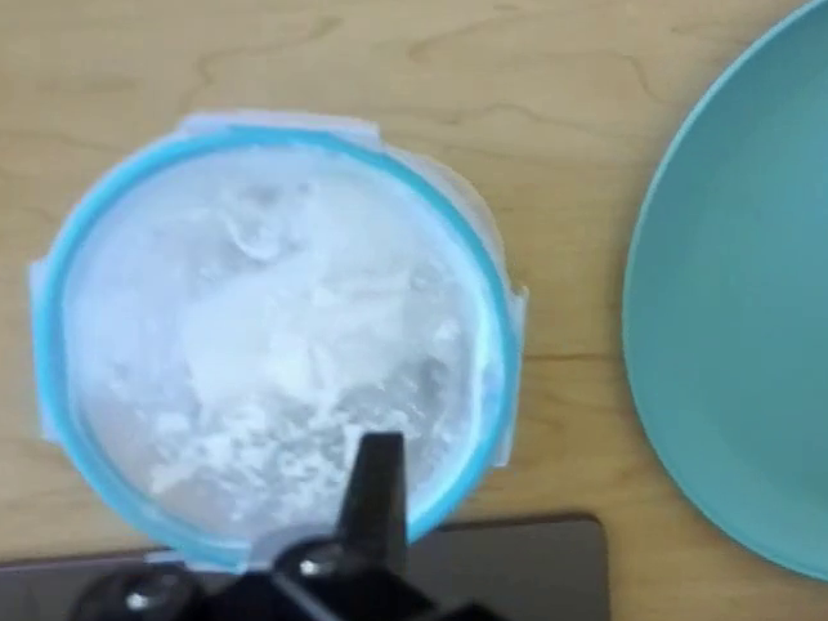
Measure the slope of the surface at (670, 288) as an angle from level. ~13 deg
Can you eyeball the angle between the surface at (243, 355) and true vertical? ~88 deg
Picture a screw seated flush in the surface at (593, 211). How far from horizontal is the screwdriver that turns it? ~90 deg
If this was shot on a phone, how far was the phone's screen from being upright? ~74 deg
